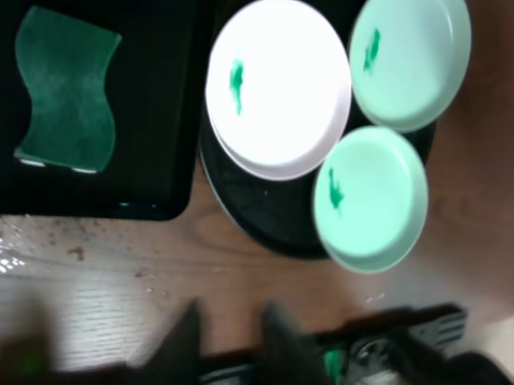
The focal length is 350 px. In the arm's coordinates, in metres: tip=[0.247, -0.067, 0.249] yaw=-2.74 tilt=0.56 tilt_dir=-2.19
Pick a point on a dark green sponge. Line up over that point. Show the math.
Dark green sponge: at (65, 47)
Spot straight below the gripper: (100, 185)
Gap right in the image ≈ -0.023 m
Gap up in the image ≈ 0.112 m
Image right, in the arm's axes = (cos(yaw), sin(yaw)) = (cos(-2.74), sin(-2.74)) = (-0.920, -0.391)
Image up, in the arm's axes = (-sin(yaw), cos(yaw)) = (0.391, -0.920)
Move = gap right * image right + gap up * image up = -0.023 * (-0.920, -0.391) + 0.112 * (0.391, -0.920) = (0.065, -0.094) m
New position = tip + move = (0.247, -0.067) + (0.065, -0.094) = (0.312, -0.161) m
Length of the move = sqrt(0.065^2 + (-0.094)^2) = 0.114 m
Lined up before moving (within 0.02 m)? 0.114 >= 0.02, so no
